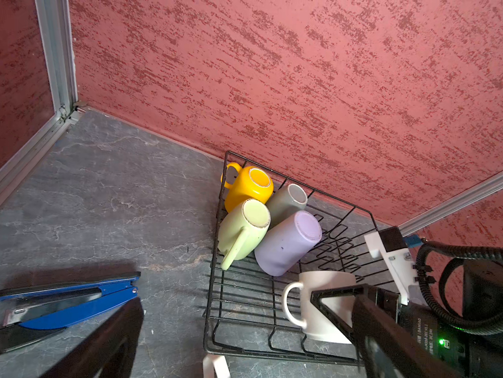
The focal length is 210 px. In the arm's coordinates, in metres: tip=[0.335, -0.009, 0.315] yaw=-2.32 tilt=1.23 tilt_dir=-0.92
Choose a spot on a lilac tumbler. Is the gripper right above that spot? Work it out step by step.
Lilac tumbler: at (288, 242)
Going straight down, the gripper lands at: (145, 366)
Offset right in the image ≈ 0.176 m
Offset up in the image ≈ 0.160 m
Image right, in the arm's axes = (cos(yaw), sin(yaw)) = (cos(-2.32), sin(-2.32)) = (-0.681, -0.732)
Image up, in the arm's axes = (-sin(yaw), cos(yaw)) = (0.732, -0.681)
Move = offset right × image right + offset up × image up = 0.176 × (-0.681, -0.732) + 0.160 × (0.732, -0.681) = (-0.003, -0.238) m
New position = tip + move = (0.335, -0.009) + (-0.003, -0.238) = (0.332, -0.247) m
Distance to move = √((-0.003)² + (-0.238)²) = 0.238 m
Lined up (within 0.02 m)? 0.238 ≥ 0.02, so no
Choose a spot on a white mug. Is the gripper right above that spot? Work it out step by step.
White mug: at (319, 328)
Going straight down, the gripper lands at: (145, 366)
Offset right in the image ≈ 0.193 m
Offset up in the image ≈ 0.033 m
Image right, in the arm's axes = (cos(yaw), sin(yaw)) = (cos(-2.32), sin(-2.32)) = (-0.681, -0.732)
Image up, in the arm's axes = (-sin(yaw), cos(yaw)) = (0.732, -0.681)
Move = offset right × image right + offset up × image up = 0.193 × (-0.681, -0.732) + 0.033 × (0.732, -0.681) = (-0.107, -0.164) m
New position = tip + move = (0.335, -0.009) + (-0.107, -0.164) = (0.228, -0.173) m
Distance to move = √((-0.107)² + (-0.164)²) = 0.196 m
Lined up (within 0.02 m)? 0.196 ≥ 0.02, so no
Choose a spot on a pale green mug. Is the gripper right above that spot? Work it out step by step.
Pale green mug: at (244, 226)
Going straight down, the gripper lands at: (145, 366)
Offset right in the image ≈ 0.091 m
Offset up in the image ≈ 0.169 m
Image right, in the arm's axes = (cos(yaw), sin(yaw)) = (cos(-2.32), sin(-2.32)) = (-0.681, -0.732)
Image up, in the arm's axes = (-sin(yaw), cos(yaw)) = (0.732, -0.681)
Move = offset right × image right + offset up × image up = 0.091 × (-0.681, -0.732) + 0.169 × (0.732, -0.681) = (0.062, -0.182) m
New position = tip + move = (0.335, -0.009) + (0.062, -0.182) = (0.397, -0.191) m
Distance to move = √(0.062² + (-0.182)²) = 0.192 m
Lined up (within 0.02 m)? 0.192 ≥ 0.02, so no
